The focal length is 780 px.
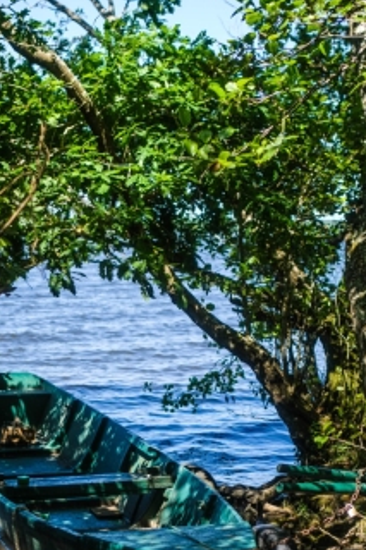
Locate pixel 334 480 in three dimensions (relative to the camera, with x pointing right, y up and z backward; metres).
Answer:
(1.66, -2.25, -8.41)

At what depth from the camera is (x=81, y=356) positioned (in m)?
25.2

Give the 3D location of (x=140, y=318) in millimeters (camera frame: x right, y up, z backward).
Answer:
(-1893, -1940, -34228)

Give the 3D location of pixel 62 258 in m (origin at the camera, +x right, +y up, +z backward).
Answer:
(-1.13, 0.15, -7.33)

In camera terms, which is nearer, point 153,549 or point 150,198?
point 153,549

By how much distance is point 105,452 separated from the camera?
34.5 feet

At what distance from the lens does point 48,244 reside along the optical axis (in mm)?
7378

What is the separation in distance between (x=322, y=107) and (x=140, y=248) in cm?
351

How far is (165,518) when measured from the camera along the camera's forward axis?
8443 mm

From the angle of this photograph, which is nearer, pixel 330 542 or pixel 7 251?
pixel 7 251

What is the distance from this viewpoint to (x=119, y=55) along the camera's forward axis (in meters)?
8.89

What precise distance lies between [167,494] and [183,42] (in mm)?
5154

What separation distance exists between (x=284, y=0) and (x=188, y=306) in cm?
515

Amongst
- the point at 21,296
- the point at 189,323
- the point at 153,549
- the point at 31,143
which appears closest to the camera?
the point at 153,549

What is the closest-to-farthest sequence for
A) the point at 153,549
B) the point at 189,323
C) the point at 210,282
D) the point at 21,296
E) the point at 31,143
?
the point at 153,549
the point at 31,143
the point at 210,282
the point at 189,323
the point at 21,296

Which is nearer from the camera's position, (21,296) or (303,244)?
(303,244)

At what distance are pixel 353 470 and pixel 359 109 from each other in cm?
436

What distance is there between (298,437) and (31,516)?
14.3 ft

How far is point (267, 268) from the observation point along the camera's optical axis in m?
10.7

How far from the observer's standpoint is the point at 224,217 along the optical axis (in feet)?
32.1

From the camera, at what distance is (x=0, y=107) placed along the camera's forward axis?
7.96 metres

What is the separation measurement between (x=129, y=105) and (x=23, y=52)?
4.64 ft

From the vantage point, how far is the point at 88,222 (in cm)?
786
